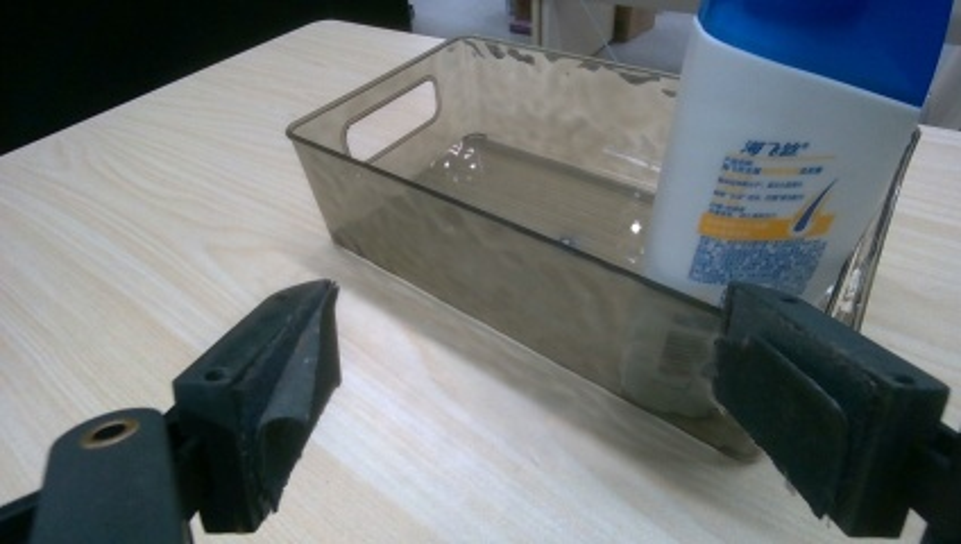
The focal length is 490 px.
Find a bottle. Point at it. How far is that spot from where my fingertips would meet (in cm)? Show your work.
Where the fingertips would meet: at (518, 300), depth ≈ 11.2 cm
Bottle: at (810, 73), depth ≈ 10.7 cm
Forward = object depth - fingertip depth = 10.7 - 11.2 = -0.5 cm
Right of the fingertips ≈ 6.3 cm
Down from the fingertips ≈ -5.0 cm
Straight-line distance = √(forward² + right² + down²) = √((-0.5)² + 6.3² + (-5.0)²) = 8.1 cm
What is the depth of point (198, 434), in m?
0.064
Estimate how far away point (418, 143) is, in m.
0.338
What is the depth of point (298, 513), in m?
0.194
